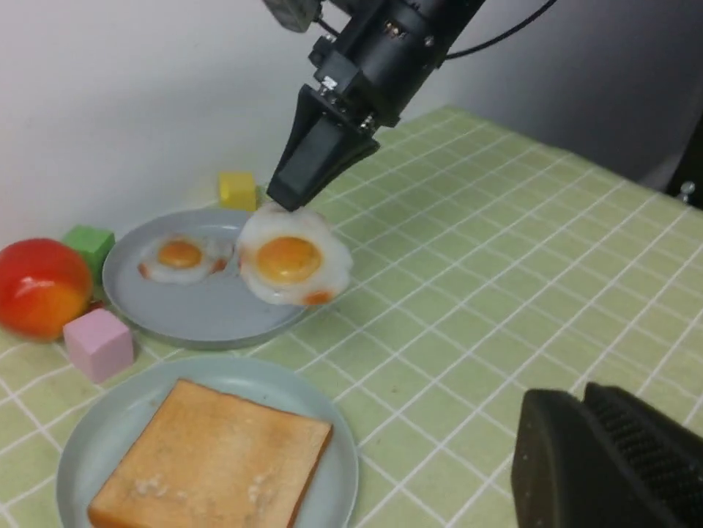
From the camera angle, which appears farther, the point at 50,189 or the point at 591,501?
the point at 50,189

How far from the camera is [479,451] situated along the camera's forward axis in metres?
0.491

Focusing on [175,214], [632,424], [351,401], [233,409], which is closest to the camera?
[632,424]

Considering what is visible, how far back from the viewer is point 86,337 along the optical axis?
1.543 ft

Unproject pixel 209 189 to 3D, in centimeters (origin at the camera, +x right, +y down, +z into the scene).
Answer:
(-14.8, -7.8, 68.4)

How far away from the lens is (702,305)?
63.5cm

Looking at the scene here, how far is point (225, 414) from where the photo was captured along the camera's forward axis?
0.431 meters

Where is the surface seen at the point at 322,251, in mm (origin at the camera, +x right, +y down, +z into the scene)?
(-18, -8, 418)

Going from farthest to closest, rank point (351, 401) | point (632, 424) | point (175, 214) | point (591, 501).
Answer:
1. point (175, 214)
2. point (351, 401)
3. point (632, 424)
4. point (591, 501)

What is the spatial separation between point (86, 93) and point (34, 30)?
6.6 centimetres

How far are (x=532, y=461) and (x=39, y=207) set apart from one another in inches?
20.97

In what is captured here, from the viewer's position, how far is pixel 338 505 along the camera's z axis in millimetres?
424

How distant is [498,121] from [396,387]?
2.043ft

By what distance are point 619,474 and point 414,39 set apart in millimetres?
338

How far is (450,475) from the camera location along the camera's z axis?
0.470m

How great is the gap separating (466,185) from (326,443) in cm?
42.7

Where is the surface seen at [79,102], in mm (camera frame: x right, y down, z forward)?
(-220, -131, 529)

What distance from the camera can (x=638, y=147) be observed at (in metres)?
1.540

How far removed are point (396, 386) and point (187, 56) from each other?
34.0 centimetres

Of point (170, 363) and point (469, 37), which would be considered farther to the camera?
point (469, 37)

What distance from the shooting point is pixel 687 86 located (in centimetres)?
156.8

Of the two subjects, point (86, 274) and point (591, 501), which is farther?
point (86, 274)

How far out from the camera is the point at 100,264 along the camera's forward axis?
0.556 m
